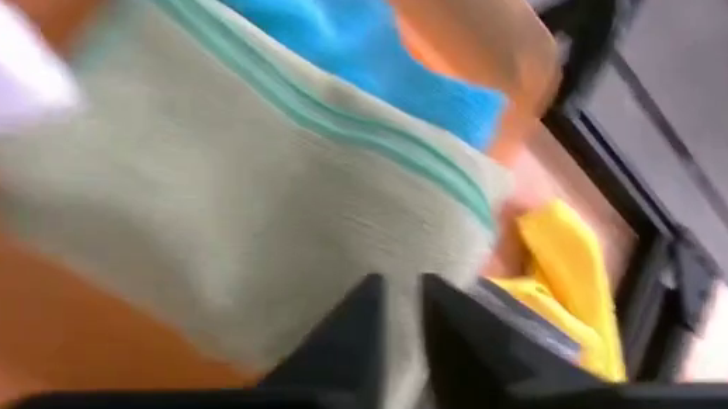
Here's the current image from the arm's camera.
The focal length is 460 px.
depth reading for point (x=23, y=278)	16.9 centimeters
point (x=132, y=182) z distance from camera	17.0 centimeters
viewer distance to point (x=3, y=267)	16.7 centimeters
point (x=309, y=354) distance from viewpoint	6.6 centimeters
